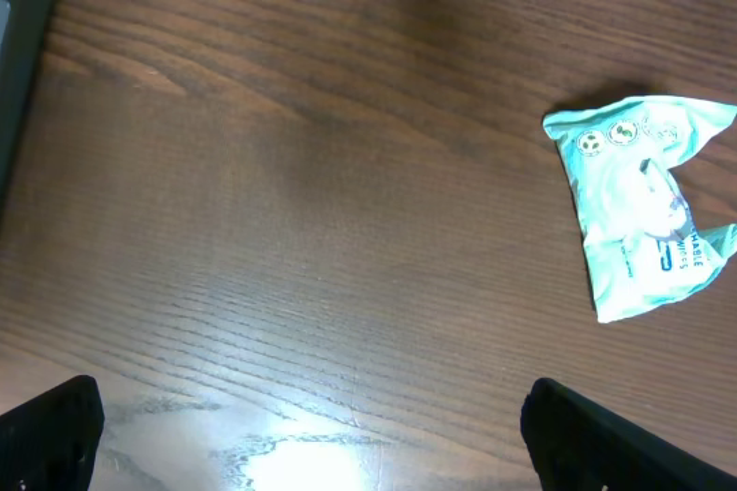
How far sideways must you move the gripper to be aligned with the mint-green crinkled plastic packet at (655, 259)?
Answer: It comes to 20.6 cm to the right.
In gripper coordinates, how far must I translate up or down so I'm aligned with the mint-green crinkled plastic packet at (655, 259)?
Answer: Move the gripper 4.9 cm down.
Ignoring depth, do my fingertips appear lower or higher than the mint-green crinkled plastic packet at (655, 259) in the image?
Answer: The fingertips are lower in the image.
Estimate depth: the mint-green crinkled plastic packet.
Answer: It's 25.9 cm away.
